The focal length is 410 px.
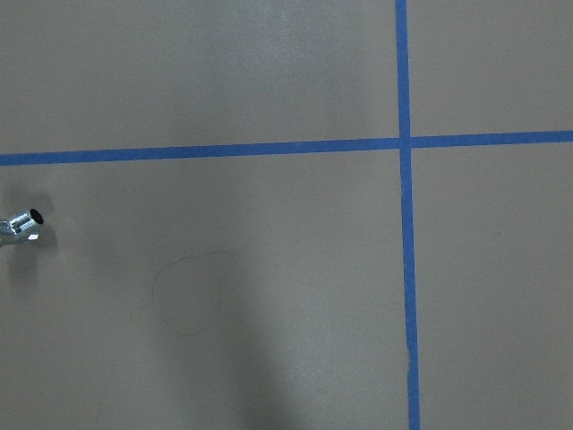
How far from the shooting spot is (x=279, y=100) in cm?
36.8

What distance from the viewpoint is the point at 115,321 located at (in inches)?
14.58

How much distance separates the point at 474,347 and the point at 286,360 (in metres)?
0.172

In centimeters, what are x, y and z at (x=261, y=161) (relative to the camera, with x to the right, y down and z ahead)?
(-2.2, -4.6, 36.9)

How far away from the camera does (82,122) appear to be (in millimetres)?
366

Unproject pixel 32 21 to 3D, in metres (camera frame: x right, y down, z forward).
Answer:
(-0.225, -0.170, 0.364)

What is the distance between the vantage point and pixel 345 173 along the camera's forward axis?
0.370 meters

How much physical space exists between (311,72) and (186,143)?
128mm

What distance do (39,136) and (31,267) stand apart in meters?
0.117

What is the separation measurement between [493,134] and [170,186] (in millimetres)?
293

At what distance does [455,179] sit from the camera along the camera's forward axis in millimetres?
371

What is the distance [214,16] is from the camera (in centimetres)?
36.6

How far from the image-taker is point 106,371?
37.1cm

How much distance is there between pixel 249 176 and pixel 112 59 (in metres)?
0.159

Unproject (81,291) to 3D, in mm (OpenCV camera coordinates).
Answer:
(-184, 70, 369)

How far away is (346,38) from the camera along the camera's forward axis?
367 millimetres

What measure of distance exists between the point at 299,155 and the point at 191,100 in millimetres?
108

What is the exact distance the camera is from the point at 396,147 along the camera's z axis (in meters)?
0.370
